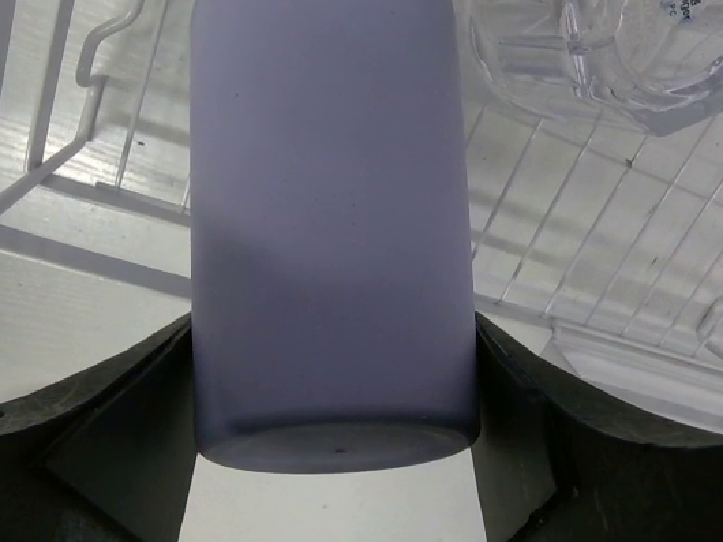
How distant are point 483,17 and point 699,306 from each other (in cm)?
24.0

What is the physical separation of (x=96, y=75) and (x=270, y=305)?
0.185 m

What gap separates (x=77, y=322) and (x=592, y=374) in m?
0.321

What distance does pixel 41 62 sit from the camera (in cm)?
22.6

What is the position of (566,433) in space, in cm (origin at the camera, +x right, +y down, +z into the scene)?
(2.8, 2.2, 7.4)

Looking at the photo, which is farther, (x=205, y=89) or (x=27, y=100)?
(x=27, y=100)

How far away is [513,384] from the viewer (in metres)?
0.099

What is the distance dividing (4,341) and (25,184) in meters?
0.091

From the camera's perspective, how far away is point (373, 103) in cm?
11.9

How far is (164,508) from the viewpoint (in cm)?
11.4

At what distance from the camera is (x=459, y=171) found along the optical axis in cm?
13.1

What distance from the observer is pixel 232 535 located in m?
0.375

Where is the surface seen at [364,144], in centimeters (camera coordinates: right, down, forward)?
(0.1, -2.7, 11.5)

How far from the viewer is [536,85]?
26.7 cm

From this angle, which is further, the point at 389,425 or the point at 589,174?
the point at 589,174

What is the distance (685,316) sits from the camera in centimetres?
35.3

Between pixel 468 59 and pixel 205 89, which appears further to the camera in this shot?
pixel 468 59

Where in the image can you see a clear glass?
(630, 26)
